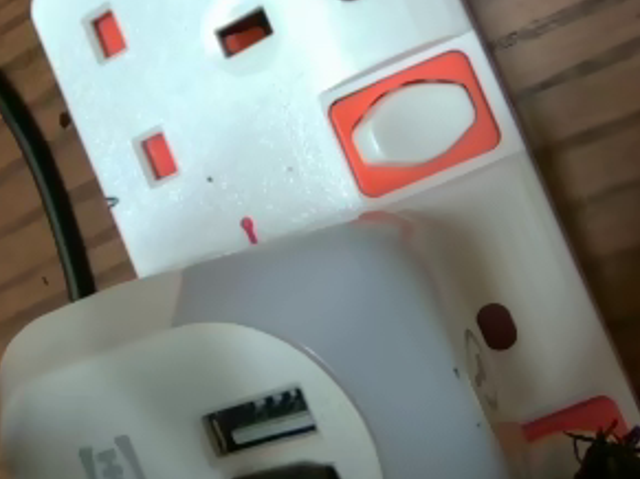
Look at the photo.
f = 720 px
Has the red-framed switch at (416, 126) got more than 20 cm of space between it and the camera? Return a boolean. False
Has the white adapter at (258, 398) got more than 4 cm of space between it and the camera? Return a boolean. True
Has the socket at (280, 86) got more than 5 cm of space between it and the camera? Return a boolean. True
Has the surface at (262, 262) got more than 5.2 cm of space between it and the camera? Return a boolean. True
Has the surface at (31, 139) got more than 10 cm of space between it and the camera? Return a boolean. True
